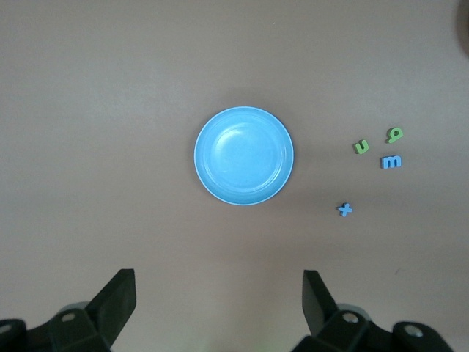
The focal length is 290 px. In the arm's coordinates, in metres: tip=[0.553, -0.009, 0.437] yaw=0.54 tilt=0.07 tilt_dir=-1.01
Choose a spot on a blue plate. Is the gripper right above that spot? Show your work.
Blue plate: at (243, 153)
Spot straight below the gripper: (231, 176)
Offset right in the picture ≈ 0.025 m
Offset up in the picture ≈ 0.048 m
Picture right, in the arm's axes = (cos(yaw), sin(yaw)) = (cos(0.54), sin(0.54)) = (0.858, 0.514)
Picture up, in the arm's axes = (-sin(yaw), cos(yaw)) = (-0.514, 0.858)
Move = offset right * picture right + offset up * picture up = 0.025 * (0.858, 0.514) + 0.048 * (-0.514, 0.858) = (-0.003, 0.054) m
New position = tip + move = (0.553, -0.009) + (-0.003, 0.054) = (0.550, 0.045) m
Distance to move = sqrt((-0.003)^2 + 0.054^2) = 0.054 m
Lined up (within 0.02 m)? 0.054 >= 0.02, so no
